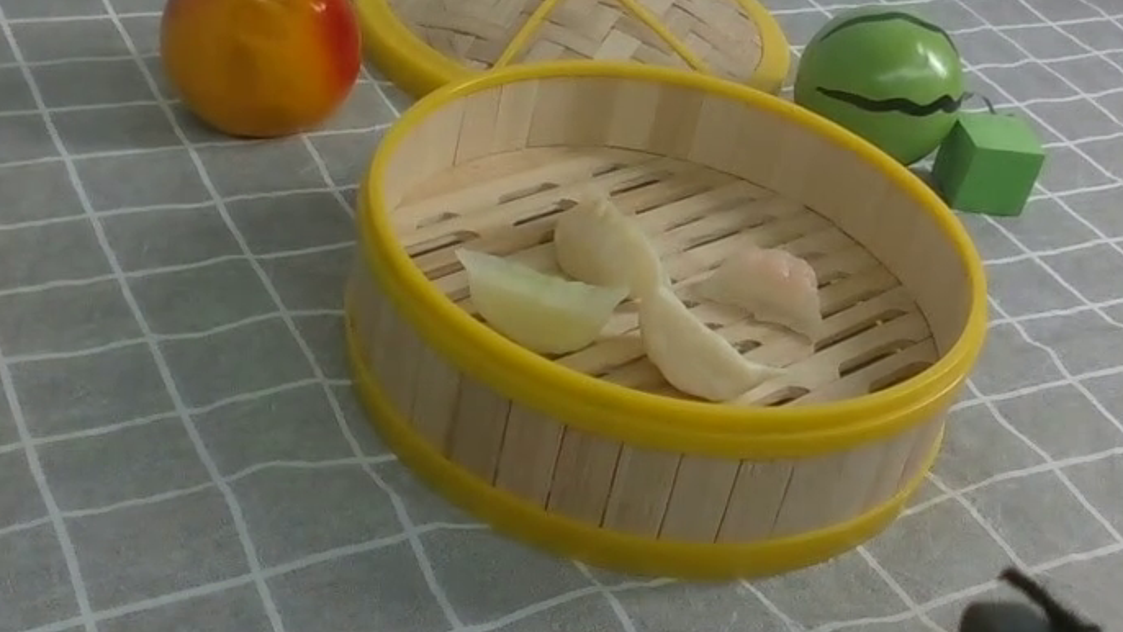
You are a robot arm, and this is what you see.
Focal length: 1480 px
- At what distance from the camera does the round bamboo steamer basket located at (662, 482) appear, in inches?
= 17.5
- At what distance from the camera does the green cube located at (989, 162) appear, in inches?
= 26.2
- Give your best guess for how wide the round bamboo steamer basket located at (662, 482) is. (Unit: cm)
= 20.0
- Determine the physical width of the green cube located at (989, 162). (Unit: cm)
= 5.0
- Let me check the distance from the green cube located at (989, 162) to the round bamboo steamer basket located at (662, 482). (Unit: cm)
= 30.2
